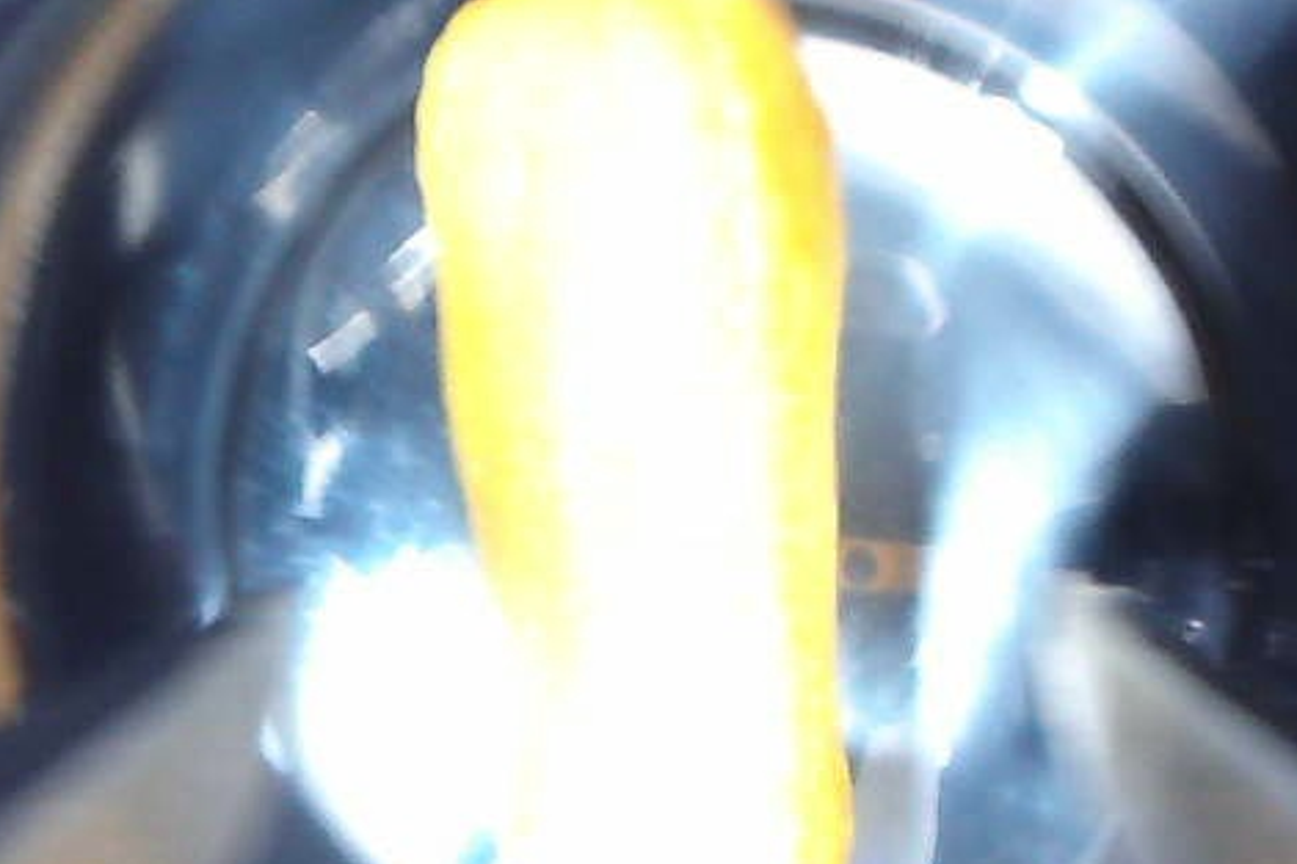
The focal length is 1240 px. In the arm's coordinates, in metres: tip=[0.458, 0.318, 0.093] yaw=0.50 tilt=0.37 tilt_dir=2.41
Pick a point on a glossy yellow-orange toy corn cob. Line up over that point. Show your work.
Glossy yellow-orange toy corn cob: at (638, 456)
Going straight down, the gripper lands at: (699, 609)
Offset right in the image ≈ -0.001 m
Offset up in the image ≈ 0.019 m
Image right, in the arm's axes = (cos(yaw), sin(yaw)) = (cos(0.50), sin(0.50)) = (0.878, 0.479)
Image up, in the arm's axes = (-sin(yaw), cos(yaw)) = (-0.479, 0.878)
Move = offset right × image right + offset up × image up = -0.001 × (0.878, 0.479) + 0.019 × (-0.479, 0.878) = (-0.010, 0.016) m
New position = tip + move = (0.458, 0.318) + (-0.010, 0.016) = (0.448, 0.334) m
Length of the move = √((-0.010)² + 0.016²) = 0.019 m
Already lined up (within 0.02 m)? 0.019 < 0.02, so yes
